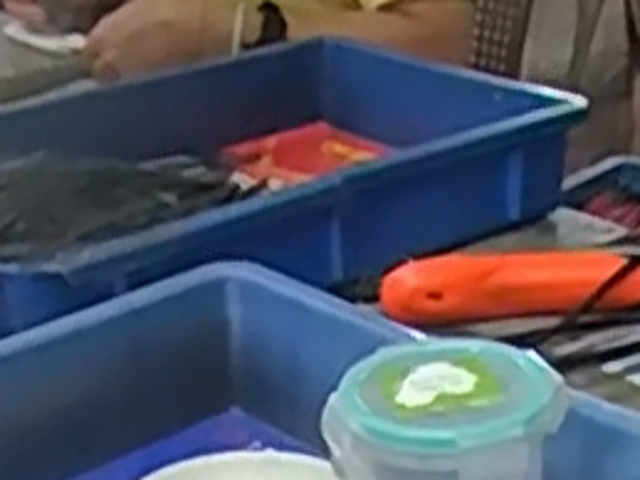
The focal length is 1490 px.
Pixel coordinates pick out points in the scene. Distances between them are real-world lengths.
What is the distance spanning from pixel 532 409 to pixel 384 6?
0.80 meters

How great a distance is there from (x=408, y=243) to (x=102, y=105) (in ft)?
0.99

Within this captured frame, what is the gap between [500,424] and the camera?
20.20 inches

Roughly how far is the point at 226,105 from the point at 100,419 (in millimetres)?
494

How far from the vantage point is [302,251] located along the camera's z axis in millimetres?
857

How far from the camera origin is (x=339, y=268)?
34.72 inches

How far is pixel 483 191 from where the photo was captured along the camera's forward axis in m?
0.93

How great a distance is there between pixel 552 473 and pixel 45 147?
0.59 metres

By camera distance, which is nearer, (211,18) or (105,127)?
(105,127)

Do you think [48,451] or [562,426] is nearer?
[562,426]

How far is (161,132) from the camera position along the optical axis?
1.13 m

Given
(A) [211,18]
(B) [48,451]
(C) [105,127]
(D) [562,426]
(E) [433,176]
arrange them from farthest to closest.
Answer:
(A) [211,18]
(C) [105,127]
(E) [433,176]
(B) [48,451]
(D) [562,426]

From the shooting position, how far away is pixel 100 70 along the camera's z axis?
4.050 feet

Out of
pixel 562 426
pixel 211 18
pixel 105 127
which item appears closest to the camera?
pixel 562 426

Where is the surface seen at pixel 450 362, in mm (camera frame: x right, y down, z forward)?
(48, 45, 552)

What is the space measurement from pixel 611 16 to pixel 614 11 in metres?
0.01

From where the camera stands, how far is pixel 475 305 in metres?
0.83

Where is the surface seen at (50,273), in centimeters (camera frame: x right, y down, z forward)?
(-13.7, 1.7, 75.7)

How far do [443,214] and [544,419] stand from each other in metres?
0.40

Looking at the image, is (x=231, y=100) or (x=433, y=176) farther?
(x=231, y=100)

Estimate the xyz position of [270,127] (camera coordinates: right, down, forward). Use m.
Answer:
(-0.039, -0.089, 1.175)

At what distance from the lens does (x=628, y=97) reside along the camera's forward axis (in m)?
2.30

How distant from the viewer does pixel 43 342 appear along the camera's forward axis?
66.3cm
